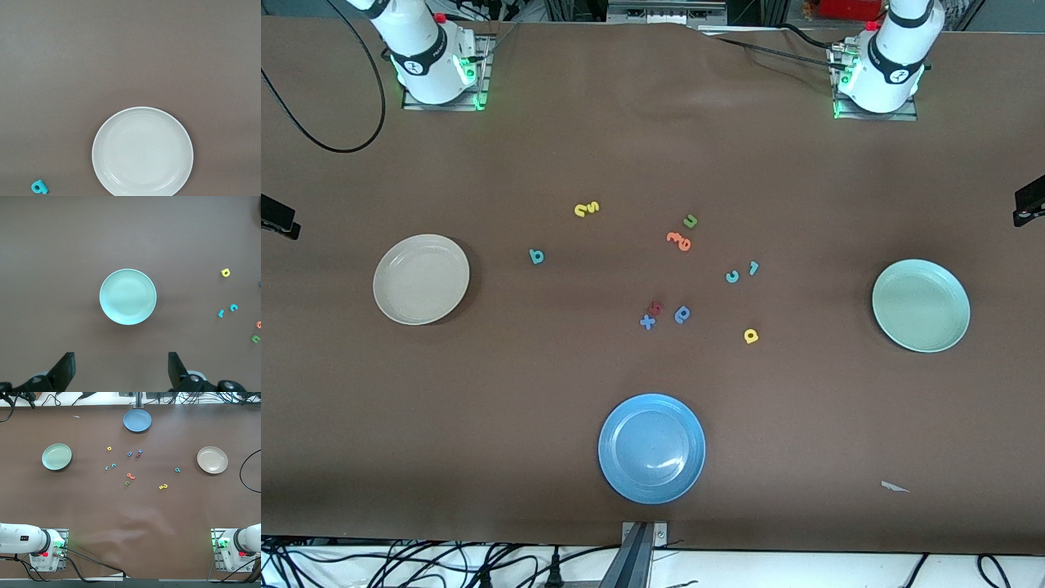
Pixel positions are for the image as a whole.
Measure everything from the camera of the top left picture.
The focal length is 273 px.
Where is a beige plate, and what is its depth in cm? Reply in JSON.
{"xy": [142, 155], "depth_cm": 55.2}
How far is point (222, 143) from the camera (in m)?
0.547
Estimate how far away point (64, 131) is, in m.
0.552
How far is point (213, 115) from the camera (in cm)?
53.7
